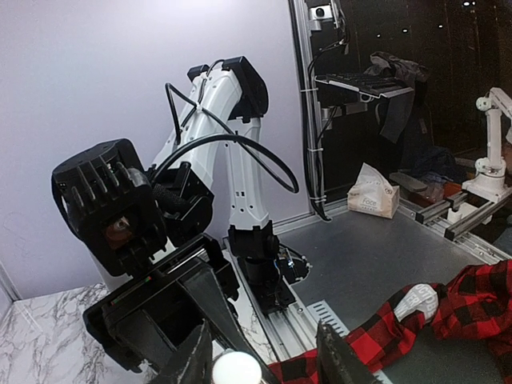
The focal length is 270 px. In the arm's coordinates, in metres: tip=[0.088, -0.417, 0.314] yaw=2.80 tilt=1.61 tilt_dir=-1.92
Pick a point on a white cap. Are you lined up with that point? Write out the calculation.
White cap: pixel (237, 367)
Spot straight below the gripper: (271, 371)
Offset right in the picture: about -0.007 m
Offset up in the picture: about -0.018 m
Picture right, in the arm's axes = (cos(yaw), sin(yaw)) = (cos(2.80), sin(2.80)) = (-0.942, 0.335)
Picture up, in the arm's axes = (-sin(yaw), cos(yaw)) = (-0.335, -0.942)
Move = offset right * picture right + offset up * picture up = -0.007 * (-0.942, 0.335) + (-0.018) * (-0.335, -0.942) = (0.013, 0.015) m
New position = tip + move = (0.088, -0.417) + (0.013, 0.015) = (0.101, -0.402) m
Length of the move = sqrt(0.013^2 + 0.015^2) = 0.01985 m
Lined up (within 0.02 m)? 0.01985 < 0.02, so yes
